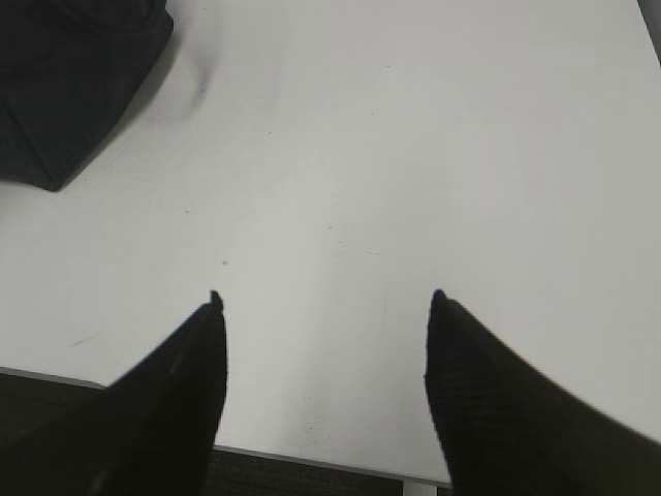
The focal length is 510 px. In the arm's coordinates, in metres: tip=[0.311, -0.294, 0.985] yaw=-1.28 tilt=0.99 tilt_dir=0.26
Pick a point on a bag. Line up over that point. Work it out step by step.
Bag: pixel (72, 84)
Spot straight below the gripper: (303, 469)
Offset right in the image ≈ -0.181 m
Offset up in the image ≈ 0.262 m
Image right, in the arm's axes = (cos(yaw), sin(yaw)) = (cos(-1.28), sin(-1.28)) = (0.287, -0.958)
Image up, in the arm's axes = (-sin(yaw), cos(yaw)) = (0.958, 0.287)
Move = offset right * image right + offset up * image up = -0.181 * (0.287, -0.958) + 0.262 * (0.958, 0.287) = (0.199, 0.249) m
New position = tip + move = (0.311, -0.294) + (0.199, 0.249) = (0.510, -0.045) m
Length of the move = sqrt(0.199^2 + 0.249^2) = 0.319 m
Already lined up (within 0.02 m)? 0.319 >= 0.02, so no
